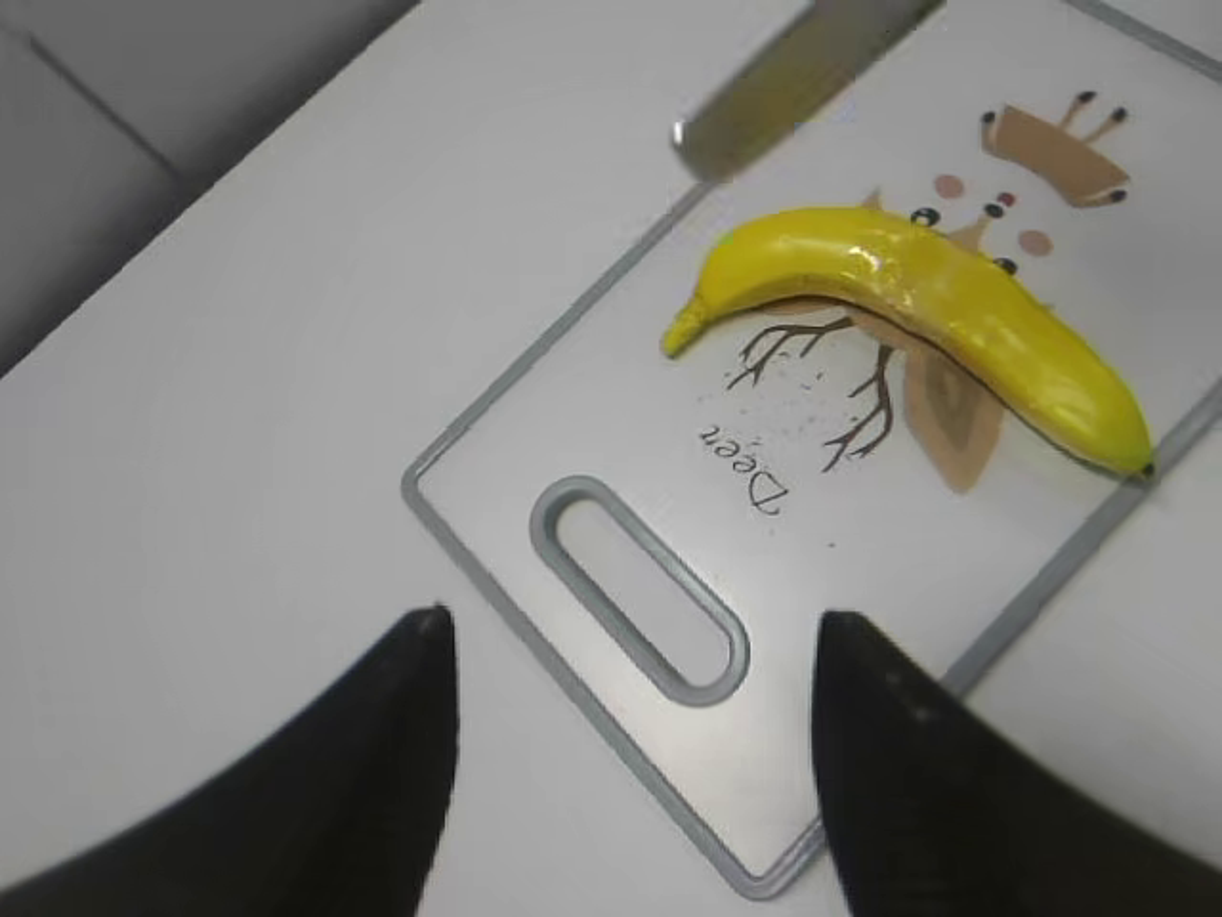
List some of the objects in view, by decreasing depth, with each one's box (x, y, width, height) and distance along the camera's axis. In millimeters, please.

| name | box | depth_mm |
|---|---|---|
| white cutting board | [407, 0, 815, 896] | 380 |
| yellow banana | [663, 208, 490, 266] | 351 |

